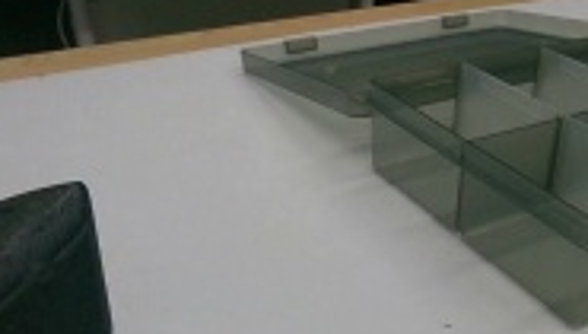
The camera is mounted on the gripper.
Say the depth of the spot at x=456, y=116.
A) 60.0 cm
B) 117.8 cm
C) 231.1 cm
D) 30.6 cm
D
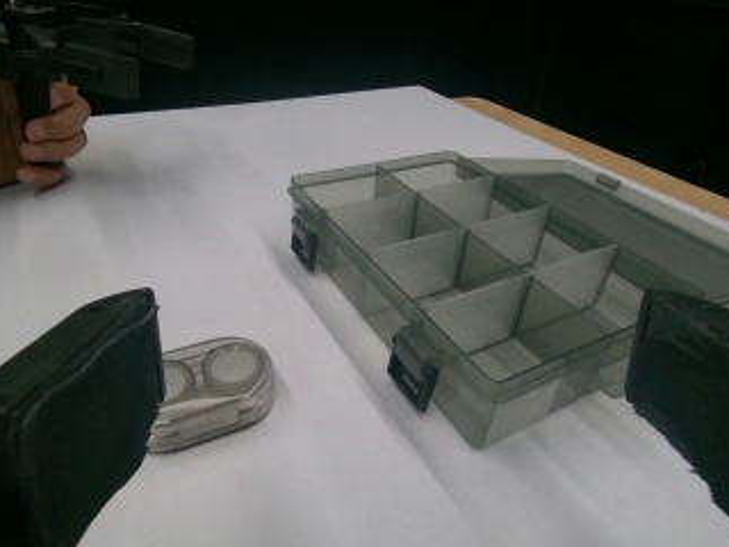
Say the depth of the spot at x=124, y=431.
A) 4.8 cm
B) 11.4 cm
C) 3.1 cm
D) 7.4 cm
D
